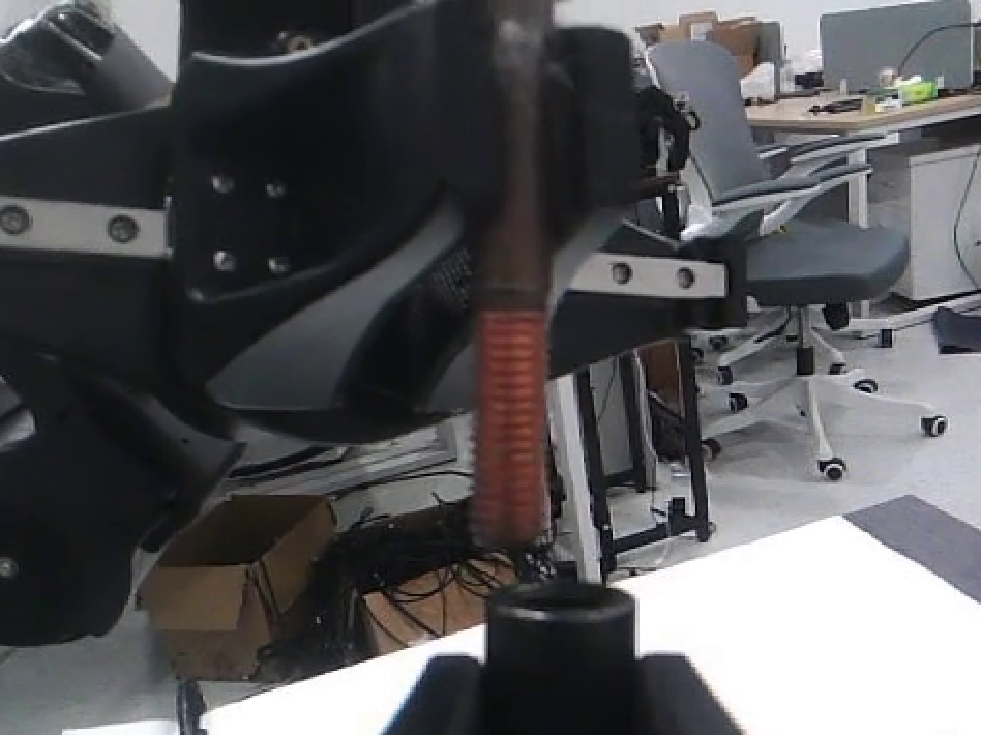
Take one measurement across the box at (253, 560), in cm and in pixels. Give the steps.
Actual size ~ 44.7 cm
Endpoints: (171, 661), (305, 498)
Apparent size = sqrt((305 - 171)**2 + (661 - 498)**2) = 211 px
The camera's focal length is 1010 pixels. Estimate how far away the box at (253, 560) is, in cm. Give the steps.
Depth = focal length * actual size / apparent size = 1010 * 44.7 / 211 = 214.0 cm
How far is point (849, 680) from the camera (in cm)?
63.2
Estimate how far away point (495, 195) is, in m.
0.11
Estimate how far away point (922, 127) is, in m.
3.40
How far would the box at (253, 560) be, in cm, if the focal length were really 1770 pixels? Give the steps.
Depth = focal length * actual size / apparent size = 1770 * 44.7 / 211 = 375.0 cm
